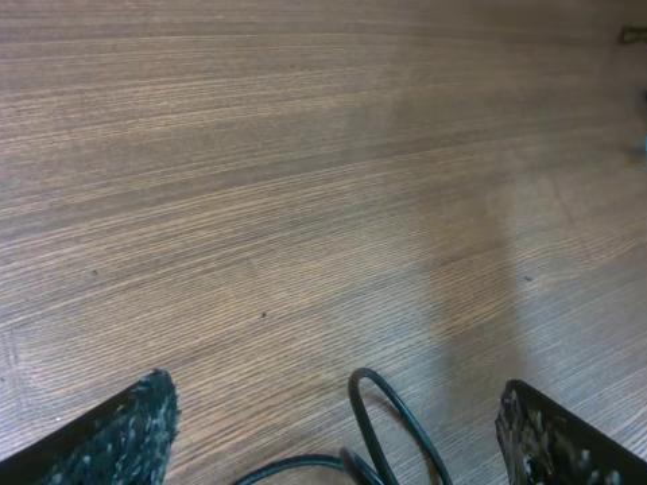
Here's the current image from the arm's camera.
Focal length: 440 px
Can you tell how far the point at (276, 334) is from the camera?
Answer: Roughly 27.6cm.
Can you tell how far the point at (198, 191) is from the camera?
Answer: Roughly 29.6cm.
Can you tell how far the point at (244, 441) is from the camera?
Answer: Roughly 24.7cm.
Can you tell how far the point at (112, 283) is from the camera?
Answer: Roughly 25.7cm.
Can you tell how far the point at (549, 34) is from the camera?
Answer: Roughly 52.0cm.
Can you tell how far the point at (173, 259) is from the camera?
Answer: Roughly 27.3cm.
